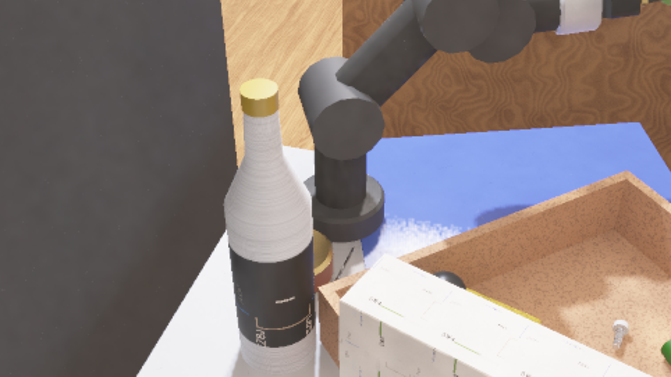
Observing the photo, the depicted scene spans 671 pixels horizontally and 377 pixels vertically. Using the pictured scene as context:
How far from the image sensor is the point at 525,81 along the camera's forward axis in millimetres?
1349

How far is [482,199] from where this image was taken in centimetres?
105.3

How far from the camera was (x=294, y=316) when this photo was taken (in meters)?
0.809

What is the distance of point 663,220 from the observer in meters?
0.928

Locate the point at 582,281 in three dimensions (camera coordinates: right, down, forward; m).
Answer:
(0.262, 0.099, 0.940)

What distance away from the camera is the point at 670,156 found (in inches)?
53.22

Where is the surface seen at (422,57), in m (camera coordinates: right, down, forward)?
(0.087, -0.130, 0.889)

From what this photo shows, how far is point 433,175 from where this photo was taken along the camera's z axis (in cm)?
109.0

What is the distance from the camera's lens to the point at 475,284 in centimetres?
93.7

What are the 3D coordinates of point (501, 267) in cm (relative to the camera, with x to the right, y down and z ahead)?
(17.7, 8.5, 94.3)

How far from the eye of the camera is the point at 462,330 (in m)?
0.510

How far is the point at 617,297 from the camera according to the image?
92.2cm
